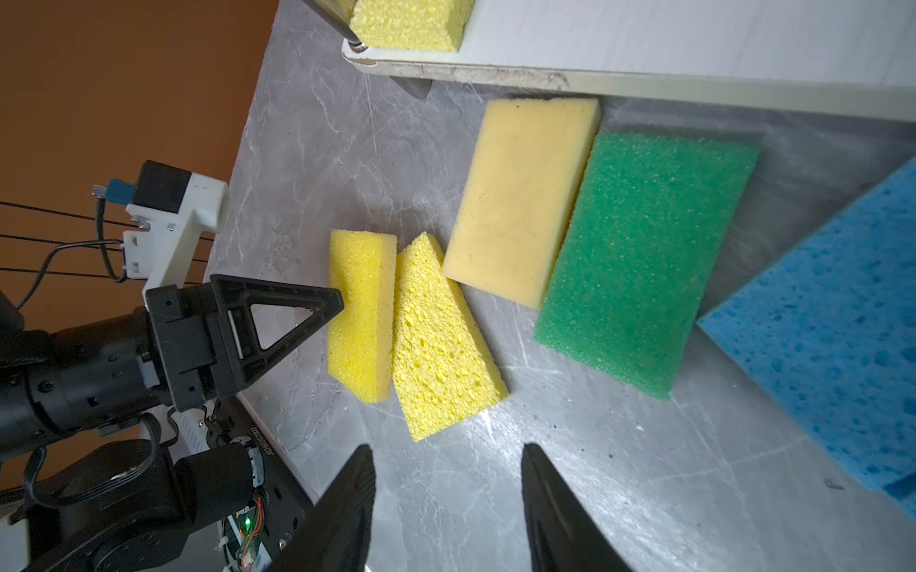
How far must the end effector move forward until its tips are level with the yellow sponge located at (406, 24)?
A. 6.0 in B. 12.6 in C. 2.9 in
A
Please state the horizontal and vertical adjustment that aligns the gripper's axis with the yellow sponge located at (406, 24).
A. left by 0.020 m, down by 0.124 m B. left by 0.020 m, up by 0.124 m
B
